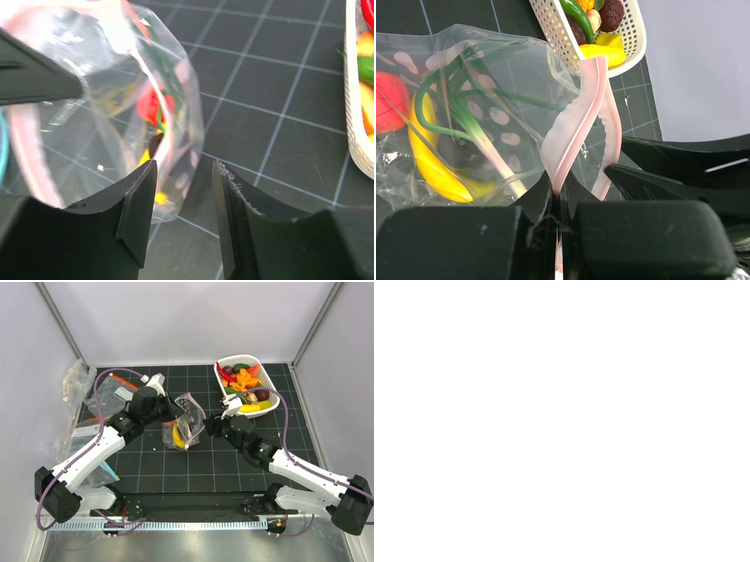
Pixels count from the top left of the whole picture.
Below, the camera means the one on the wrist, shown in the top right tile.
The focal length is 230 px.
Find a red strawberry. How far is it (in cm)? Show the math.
Pixel: (390, 108)
Edge pixels: (393, 74), (393, 131)
Span in the image = 131 - 74 = 57 px
True span: about 7.2 cm
Depth = focal length * true span / span in the image = 230 * 7.2 / 57 = 29.1 cm
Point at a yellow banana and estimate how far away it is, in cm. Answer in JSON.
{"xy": [431, 163], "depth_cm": 28.1}
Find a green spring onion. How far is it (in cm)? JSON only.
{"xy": [463, 120], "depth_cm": 29.9}
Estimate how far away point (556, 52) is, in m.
0.433
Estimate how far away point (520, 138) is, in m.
0.314
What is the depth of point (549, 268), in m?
0.076
